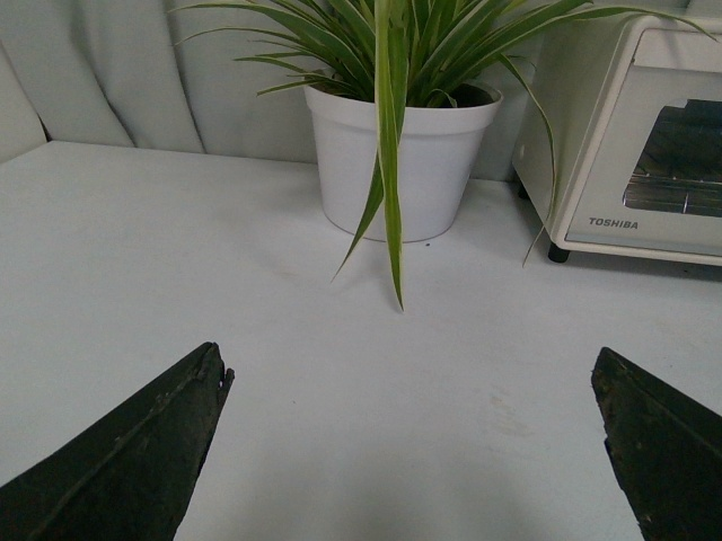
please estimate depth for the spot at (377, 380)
~28.7 centimeters
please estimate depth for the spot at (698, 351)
~32.4 centimeters
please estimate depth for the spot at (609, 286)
~38.8 centimeters
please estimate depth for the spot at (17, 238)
~41.8 centimeters
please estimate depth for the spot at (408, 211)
~41.1 centimeters
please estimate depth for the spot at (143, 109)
~57.2 centimeters
